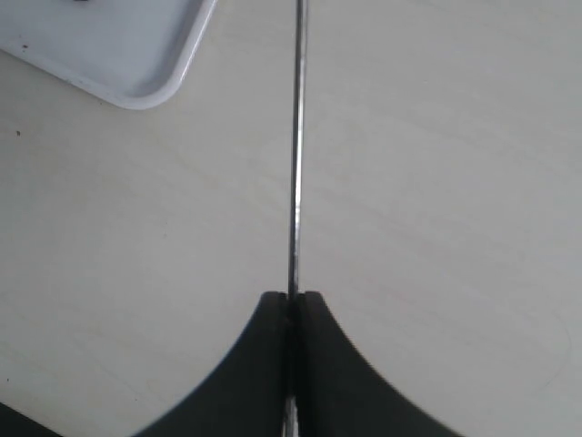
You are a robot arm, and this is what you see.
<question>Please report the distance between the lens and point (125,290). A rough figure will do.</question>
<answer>0.27 meters</answer>
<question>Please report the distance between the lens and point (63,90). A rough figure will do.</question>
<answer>0.27 meters</answer>
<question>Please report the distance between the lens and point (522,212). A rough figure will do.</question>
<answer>0.24 meters</answer>
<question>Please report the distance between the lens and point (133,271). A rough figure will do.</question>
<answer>0.27 meters</answer>
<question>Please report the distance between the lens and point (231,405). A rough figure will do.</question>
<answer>0.07 meters</answer>
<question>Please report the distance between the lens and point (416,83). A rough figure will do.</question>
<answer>0.24 meters</answer>
